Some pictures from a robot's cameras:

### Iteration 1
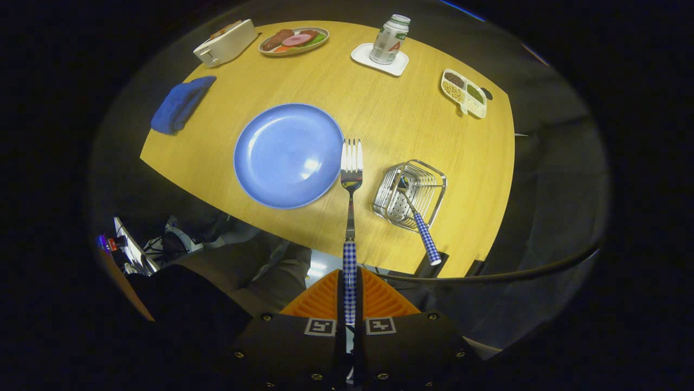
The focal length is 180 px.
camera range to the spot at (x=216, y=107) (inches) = 11

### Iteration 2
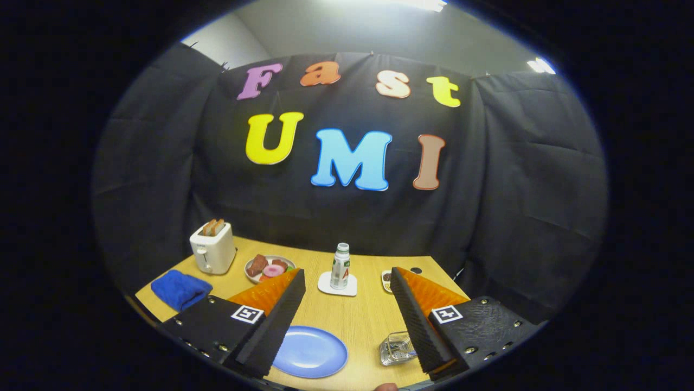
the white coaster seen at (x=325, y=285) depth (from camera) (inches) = 21
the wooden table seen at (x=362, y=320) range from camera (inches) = 15
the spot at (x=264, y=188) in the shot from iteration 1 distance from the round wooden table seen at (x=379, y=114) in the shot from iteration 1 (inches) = 11
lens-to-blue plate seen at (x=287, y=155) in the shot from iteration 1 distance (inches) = 12
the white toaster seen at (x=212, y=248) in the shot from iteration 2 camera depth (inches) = 17
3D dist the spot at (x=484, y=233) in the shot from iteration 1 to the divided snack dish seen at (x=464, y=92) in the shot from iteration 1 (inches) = 17
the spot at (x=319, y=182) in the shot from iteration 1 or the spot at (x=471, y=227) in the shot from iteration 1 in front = spot at (x=319, y=182) in the shot from iteration 1
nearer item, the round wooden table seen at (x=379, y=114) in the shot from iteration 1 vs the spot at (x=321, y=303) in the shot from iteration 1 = spot at (x=321, y=303) in the shot from iteration 1
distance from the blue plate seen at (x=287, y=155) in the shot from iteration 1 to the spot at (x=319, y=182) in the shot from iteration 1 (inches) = 3
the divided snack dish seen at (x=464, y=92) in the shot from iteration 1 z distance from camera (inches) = 12
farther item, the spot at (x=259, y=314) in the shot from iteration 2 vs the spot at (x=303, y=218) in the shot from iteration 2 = spot at (x=303, y=218) in the shot from iteration 2
